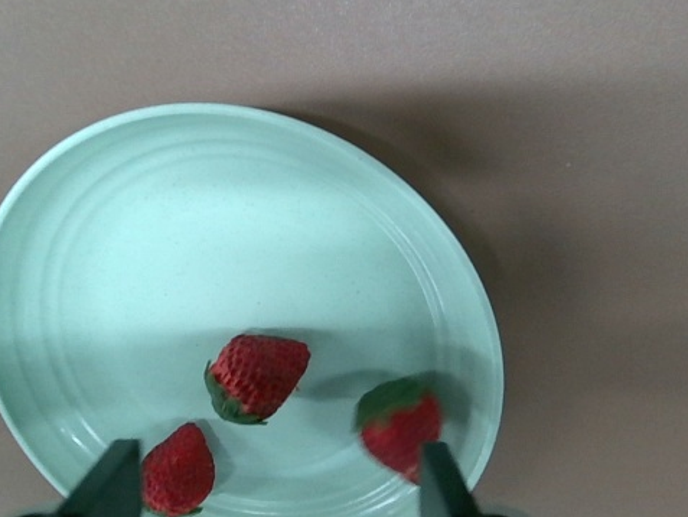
i need the depth for the spot at pixel (433, 319)
A. 31.7 centimeters B. 20.4 centimeters
Answer:
B
Order the spot at pixel (284, 55) and the spot at pixel (305, 510) by distance to the camera: which is closest?
A. the spot at pixel (305, 510) B. the spot at pixel (284, 55)
Answer:
B
The spot at pixel (577, 485) — depth?
A. 82.2 centimeters B. 12.3 centimeters C. 23.2 centimeters D. 43.7 centimeters
Answer:
C
Compute the depth of the spot at pixel (641, 332) in camera coordinates.
A. 20.5 centimeters B. 14.1 centimeters
Answer:
A
